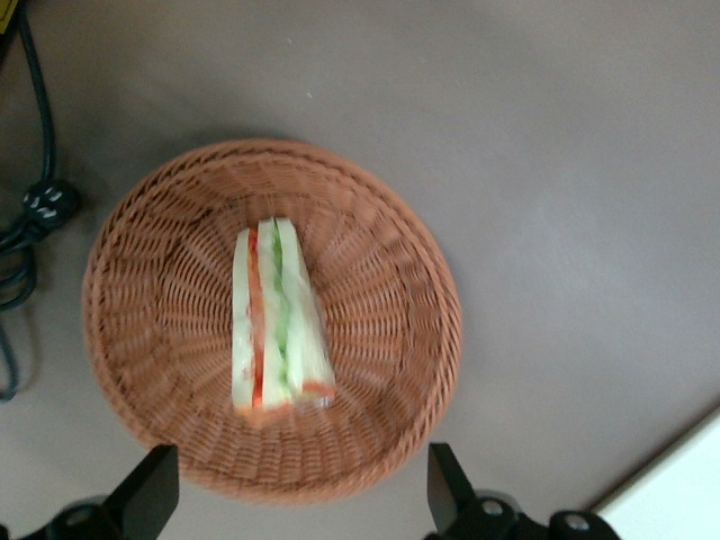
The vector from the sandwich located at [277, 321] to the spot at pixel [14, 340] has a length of 29.9 cm.
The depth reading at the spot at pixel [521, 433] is 39.7 cm.
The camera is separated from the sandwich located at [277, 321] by 28.5 cm.
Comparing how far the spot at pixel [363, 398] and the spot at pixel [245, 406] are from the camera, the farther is the spot at pixel [363, 398].
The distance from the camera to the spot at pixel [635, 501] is 40.0 cm.
